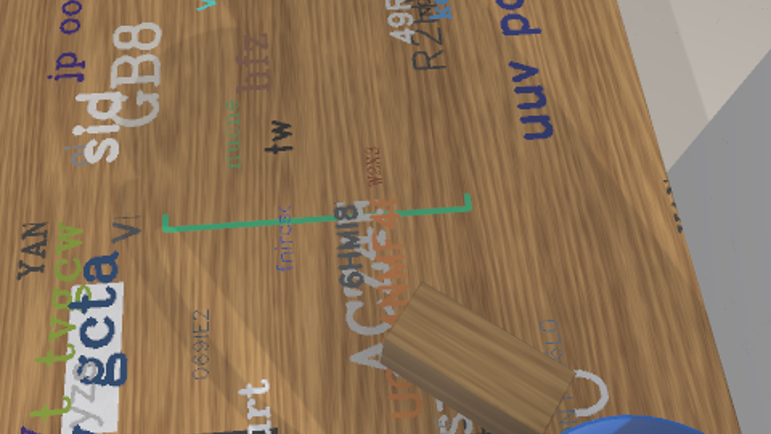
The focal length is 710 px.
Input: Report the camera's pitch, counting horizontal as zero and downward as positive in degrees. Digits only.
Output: 64
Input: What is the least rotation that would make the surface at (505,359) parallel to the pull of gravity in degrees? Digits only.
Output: 90
